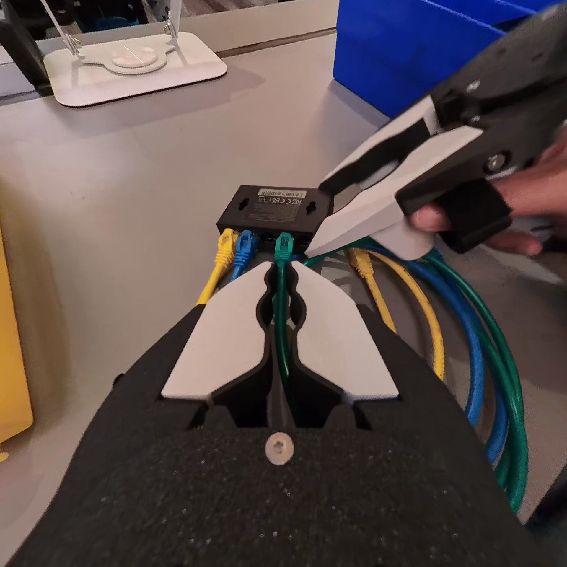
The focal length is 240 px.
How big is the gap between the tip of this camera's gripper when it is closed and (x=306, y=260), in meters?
0.04

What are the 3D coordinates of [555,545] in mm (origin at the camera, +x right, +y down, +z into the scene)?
(159, 154, 139)

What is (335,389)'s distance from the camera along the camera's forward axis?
0.211 ft

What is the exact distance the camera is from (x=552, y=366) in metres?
0.17

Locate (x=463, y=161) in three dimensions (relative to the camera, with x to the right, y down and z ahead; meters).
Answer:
(0.074, -0.050, 0.098)

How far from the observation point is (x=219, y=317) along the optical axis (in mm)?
88

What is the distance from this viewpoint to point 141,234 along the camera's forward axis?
21.0cm

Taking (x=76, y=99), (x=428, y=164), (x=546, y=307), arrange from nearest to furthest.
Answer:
(x=428, y=164), (x=546, y=307), (x=76, y=99)

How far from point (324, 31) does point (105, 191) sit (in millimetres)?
499

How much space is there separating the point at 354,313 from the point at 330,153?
247 mm

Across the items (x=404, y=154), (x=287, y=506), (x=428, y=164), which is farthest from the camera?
(x=404, y=154)

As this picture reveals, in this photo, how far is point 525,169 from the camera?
0.12 meters

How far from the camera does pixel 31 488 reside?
0.420 ft

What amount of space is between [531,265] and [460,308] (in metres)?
0.11

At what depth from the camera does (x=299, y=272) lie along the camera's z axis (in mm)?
114

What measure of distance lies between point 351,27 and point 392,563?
1.462 ft

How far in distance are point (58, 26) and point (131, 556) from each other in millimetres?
492

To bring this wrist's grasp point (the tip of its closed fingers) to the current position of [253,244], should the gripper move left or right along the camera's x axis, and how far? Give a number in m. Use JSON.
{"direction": "left", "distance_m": 0.021}

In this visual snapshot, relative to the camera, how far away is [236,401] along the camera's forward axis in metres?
0.07

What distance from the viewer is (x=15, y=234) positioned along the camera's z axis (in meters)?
0.20

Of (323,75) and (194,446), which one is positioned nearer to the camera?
(194,446)

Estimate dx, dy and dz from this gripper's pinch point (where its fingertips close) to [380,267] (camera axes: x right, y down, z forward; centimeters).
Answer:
(8.4, -0.3, 6.0)

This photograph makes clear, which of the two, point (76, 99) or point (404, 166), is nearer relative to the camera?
point (404, 166)

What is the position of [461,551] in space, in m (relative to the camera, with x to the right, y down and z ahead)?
(0.028, 0.042, 0.037)

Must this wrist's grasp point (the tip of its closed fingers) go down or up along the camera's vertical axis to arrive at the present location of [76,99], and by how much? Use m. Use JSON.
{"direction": "up", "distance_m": 0.217}

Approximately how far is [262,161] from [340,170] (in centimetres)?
11.6

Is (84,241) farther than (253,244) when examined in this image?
Yes
